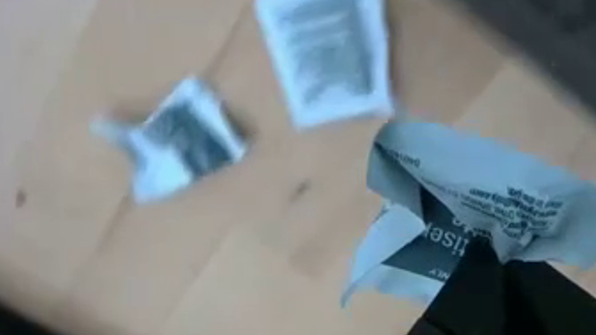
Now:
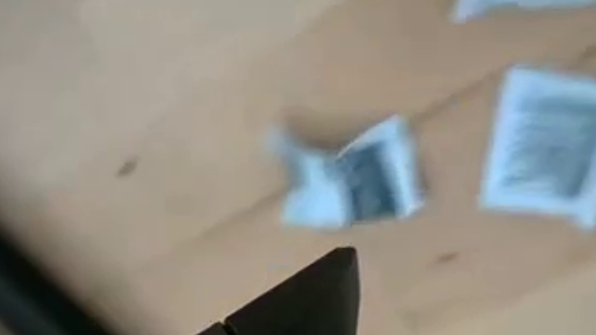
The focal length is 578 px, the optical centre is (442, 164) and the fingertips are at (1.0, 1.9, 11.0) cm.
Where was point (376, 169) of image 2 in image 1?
[194, 125]
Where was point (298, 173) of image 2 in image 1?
[136, 153]
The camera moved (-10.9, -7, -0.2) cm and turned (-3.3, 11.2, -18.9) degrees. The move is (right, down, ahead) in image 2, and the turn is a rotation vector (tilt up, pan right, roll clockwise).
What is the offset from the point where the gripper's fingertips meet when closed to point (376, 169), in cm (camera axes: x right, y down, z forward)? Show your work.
Same point in image 1: (194, 125)
Lens distortion: small
Without the rotation = (194, 125) rotated by (3.3, -11.2, 18.9) degrees = (81, -22)
Shift in x = 81 − 376 = -295 px
Pixels from centre = 81 − 442 = -361 px
Depth = (focal length × move right − pixels from centre × move ahead) / shift = (578 × (-10.9) − (-361) × (-0.2)) / (-295) = (-6300.2 − 72.2) / (-295) = -6372.4 / (-295) = 21.6 cm
Right of the camera = (x − centre x) × depth / focal length = (376 − 442) × 21.6 / 578 = -2.5 cm
Down from the camera = (y − centre y) × depth / focal length = (169 − 164) × 21.6 / 578 = 0.2 cm
From the fingertips = (right, down, depth) − fingertips = (-2.5, 0.2, 21.6) − (1.0, 1.9, 11.0) = (-3.5, -1.7, 10.6) cm
Is that point where the fingertips would close? no
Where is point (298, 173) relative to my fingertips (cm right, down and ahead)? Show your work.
Same point in image 1: (136, 153)
Lens distortion: small
Without the rotation = (136, 153) rotated by (3.3, -11.2, 18.9) degrees = (1, -17)
Shift in x = 1 − 298 = -297 px
Pixels from centre = 1 − 442 = -441 px
Depth = (focal length × move right − pixels from centre × move ahead) / shift = (578 × (-10.9) − (-441) × (-0.2)) / (-297) = (-6300.2 − 88.2) / (-297) = -6388.4 / (-297) = 21.5 cm
Right of the camera = (x − centre x) × depth / focal length = (298 − 442) × 21.5 / 578 = -5.4 cm
Down from the camera = (y − centre y) × depth / focal length = (173 − 164) × 21.5 / 578 = 0.3 cm
From the fingertips = (right, down, depth) − fingertips = (-5.4, 0.3, 21.5) − (1.0, 1.9, 11.0) = (-6.4, -1.6, 10.5) cm
Is that point where the fingertips would close? no
